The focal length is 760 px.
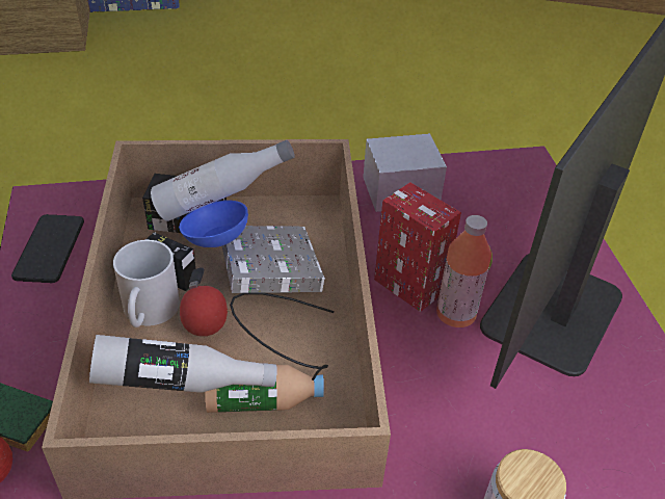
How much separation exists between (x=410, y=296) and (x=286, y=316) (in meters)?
0.20

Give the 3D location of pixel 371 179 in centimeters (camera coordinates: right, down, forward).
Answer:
(7.1, -12.7, 137.3)

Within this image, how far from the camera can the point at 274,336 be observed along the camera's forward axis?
1.14m

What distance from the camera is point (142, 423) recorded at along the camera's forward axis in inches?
40.27

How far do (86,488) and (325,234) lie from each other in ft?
1.91

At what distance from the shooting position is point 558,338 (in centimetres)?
115.2

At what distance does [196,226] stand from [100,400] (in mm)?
315

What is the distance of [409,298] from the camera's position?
3.925 feet

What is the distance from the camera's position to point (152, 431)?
3.326 ft

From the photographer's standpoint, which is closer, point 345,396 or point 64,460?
point 64,460

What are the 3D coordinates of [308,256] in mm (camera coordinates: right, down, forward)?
(-38, 11, 1191)

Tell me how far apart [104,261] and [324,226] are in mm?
386

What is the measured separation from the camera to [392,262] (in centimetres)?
118.3

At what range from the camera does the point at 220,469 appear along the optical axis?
91.5 cm

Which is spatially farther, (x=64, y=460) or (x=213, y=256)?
(x=213, y=256)

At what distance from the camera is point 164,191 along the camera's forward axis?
118.1cm

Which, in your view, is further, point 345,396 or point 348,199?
point 348,199
